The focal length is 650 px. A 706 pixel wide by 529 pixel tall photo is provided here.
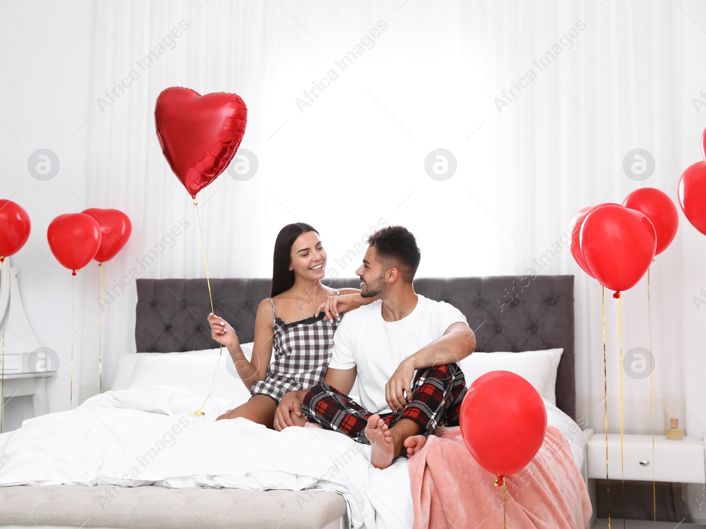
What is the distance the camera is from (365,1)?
3386mm

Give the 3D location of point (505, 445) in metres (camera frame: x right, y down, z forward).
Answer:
(0.34, 0.41, 1.49)

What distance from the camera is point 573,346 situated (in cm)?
294

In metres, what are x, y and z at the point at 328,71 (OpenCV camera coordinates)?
(-0.13, -1.01, 3.40)

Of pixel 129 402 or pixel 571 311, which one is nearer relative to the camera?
pixel 129 402

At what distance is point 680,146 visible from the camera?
9.70 ft

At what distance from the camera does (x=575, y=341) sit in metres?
3.02

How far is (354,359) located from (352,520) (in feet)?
2.49

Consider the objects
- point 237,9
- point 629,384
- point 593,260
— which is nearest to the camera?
point 593,260

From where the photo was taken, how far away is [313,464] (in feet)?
5.56

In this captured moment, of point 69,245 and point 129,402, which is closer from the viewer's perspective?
point 129,402

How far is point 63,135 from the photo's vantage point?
3652 mm

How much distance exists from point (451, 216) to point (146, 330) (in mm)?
1637

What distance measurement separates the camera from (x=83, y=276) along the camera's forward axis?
3.61 meters

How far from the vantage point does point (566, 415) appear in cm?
280

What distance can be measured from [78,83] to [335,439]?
9.17 ft

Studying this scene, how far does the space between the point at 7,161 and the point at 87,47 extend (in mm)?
791

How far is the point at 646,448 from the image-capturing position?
263 centimetres

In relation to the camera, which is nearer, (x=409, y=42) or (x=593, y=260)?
(x=593, y=260)

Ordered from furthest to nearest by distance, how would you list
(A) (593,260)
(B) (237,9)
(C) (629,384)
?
(B) (237,9)
(C) (629,384)
(A) (593,260)

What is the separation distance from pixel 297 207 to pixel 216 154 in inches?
38.8

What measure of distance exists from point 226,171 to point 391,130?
2.96ft

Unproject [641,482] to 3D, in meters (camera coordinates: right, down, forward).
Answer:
(1.26, 0.95, 2.89)
